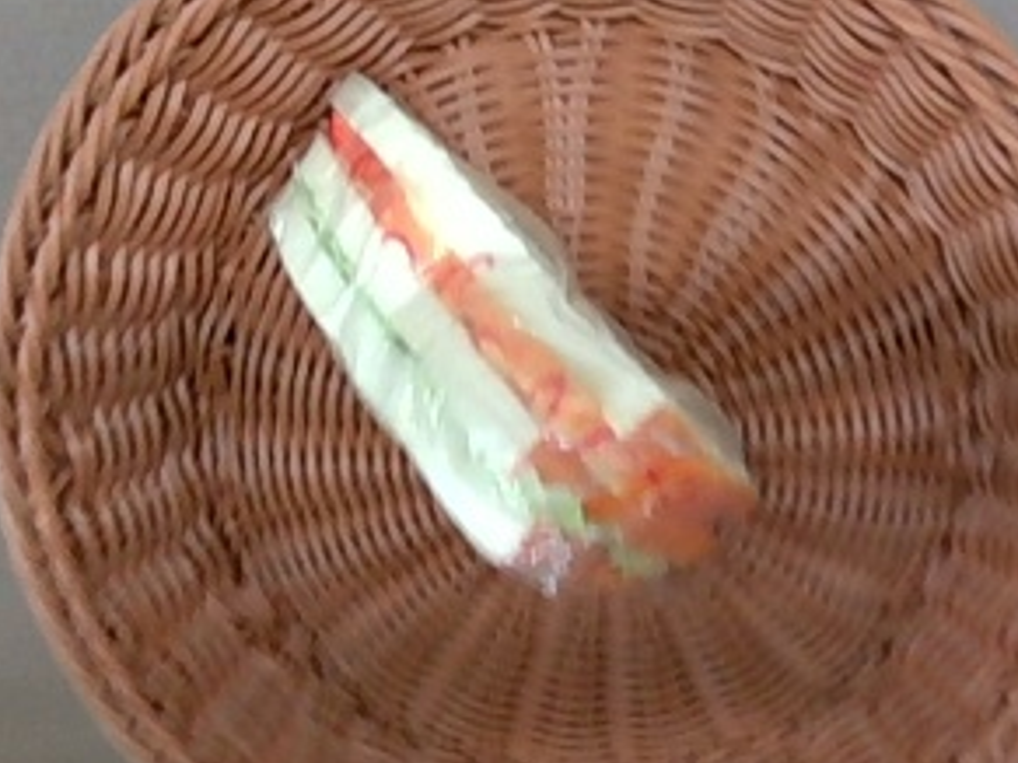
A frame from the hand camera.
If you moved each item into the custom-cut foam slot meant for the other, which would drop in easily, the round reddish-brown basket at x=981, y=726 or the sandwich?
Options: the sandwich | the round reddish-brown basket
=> the sandwich
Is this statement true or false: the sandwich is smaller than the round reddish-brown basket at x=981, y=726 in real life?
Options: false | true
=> true
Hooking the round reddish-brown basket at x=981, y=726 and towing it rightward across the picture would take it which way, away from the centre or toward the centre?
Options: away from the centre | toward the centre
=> away from the centre
